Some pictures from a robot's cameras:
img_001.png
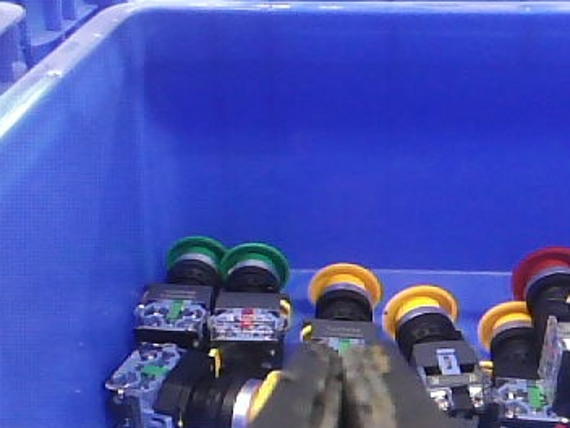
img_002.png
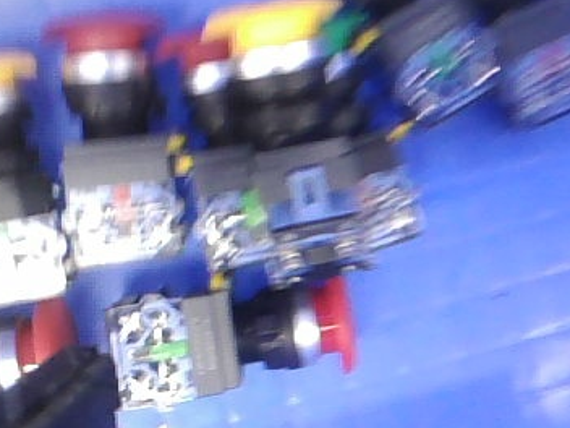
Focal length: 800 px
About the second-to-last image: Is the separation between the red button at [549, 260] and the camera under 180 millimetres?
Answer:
Nope.
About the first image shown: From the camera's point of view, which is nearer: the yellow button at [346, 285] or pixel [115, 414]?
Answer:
pixel [115, 414]
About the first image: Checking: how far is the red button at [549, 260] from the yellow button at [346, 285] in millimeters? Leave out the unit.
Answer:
102
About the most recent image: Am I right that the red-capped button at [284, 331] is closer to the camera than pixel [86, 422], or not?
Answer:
Nope.
